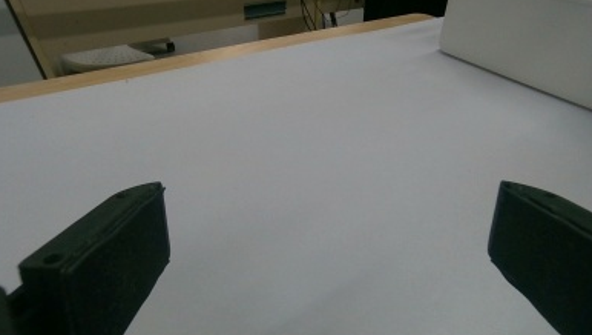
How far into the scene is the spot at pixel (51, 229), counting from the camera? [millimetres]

198

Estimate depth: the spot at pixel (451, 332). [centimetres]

15.7

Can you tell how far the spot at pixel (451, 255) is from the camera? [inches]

7.6

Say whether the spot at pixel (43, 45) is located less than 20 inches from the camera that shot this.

No.

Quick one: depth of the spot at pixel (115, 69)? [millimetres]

435

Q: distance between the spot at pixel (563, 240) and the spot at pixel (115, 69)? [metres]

0.491

